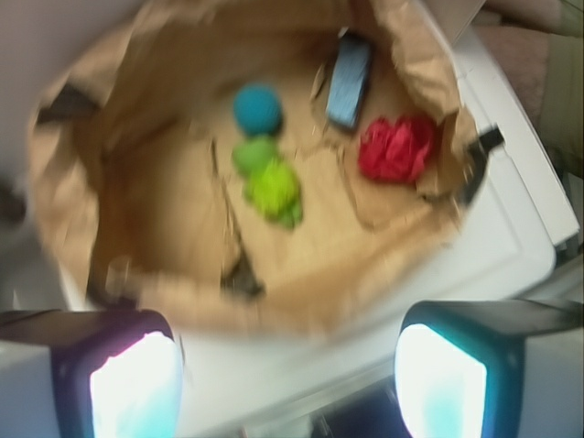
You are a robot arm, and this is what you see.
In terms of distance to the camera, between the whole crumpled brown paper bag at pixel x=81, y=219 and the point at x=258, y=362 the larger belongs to the point at x=258, y=362.
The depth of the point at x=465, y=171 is 0.140 metres.
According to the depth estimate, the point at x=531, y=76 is 0.388 metres from the camera.
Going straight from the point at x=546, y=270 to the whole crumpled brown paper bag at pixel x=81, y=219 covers 0.347 metres.
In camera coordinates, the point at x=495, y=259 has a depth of 0.251 metres.
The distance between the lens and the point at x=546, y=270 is 0.248 metres.
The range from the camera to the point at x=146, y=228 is 0.257 metres.
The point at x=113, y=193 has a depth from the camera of 0.250 metres.
